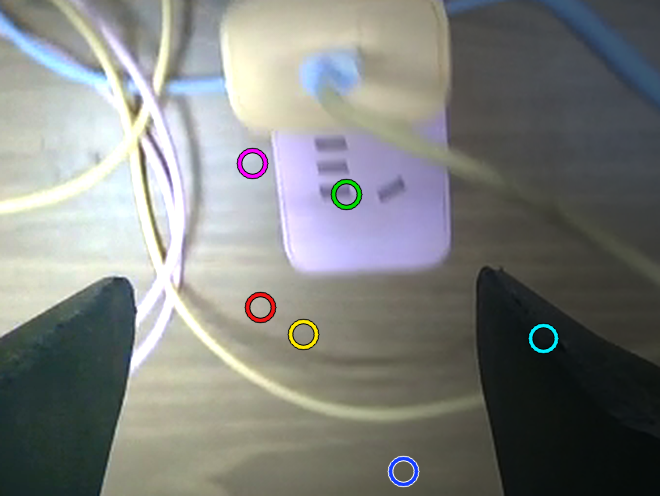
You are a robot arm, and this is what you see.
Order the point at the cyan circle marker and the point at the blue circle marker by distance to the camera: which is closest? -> the point at the cyan circle marker
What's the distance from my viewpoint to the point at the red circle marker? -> 249 mm
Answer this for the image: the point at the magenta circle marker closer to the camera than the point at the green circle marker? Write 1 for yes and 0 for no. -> 0
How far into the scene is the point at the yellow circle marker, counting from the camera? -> 252 mm
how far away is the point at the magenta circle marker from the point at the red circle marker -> 49 mm
